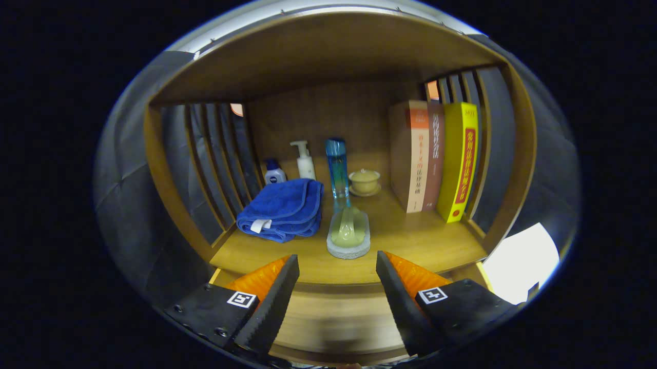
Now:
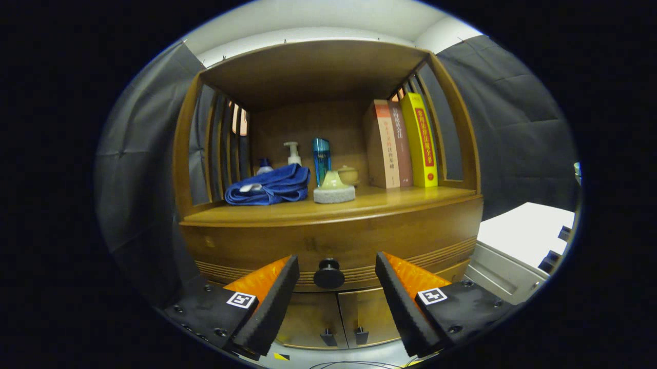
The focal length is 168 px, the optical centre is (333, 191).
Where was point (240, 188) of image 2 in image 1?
[251, 226]
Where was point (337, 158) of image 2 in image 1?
[355, 157]
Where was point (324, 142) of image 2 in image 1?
[339, 144]
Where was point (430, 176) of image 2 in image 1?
[455, 212]
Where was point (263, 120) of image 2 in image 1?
[262, 110]
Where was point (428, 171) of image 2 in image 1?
[456, 208]
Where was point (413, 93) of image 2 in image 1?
[467, 101]
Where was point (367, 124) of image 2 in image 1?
[394, 121]
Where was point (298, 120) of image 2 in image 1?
[306, 109]
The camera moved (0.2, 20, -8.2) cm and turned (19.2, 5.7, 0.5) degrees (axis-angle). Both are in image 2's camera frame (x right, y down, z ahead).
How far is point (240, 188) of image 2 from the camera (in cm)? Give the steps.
Match in image 1: (251, 226)
Lens distortion: too large to triangulate
Estimated depth ≈ 35.2 cm
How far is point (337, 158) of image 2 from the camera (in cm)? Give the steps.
Match in image 1: (355, 157)
Lens distortion: small
Without the rotation = (355, 157) rotated by (-19.2, -5.7, -0.5) degrees = (338, 214)
Disparity in y = 214 − 158 = 56 px
Pixels from centre = 214 − 191 = 23 px
Depth = (focal length × move down − pixels from centre × move ahead) / disparity = (168 × 20 − 23 × (-8.2)) / 56 = (3360 − (-188.6)) / 56 = 3548.6 / 56 = 63.4 cm
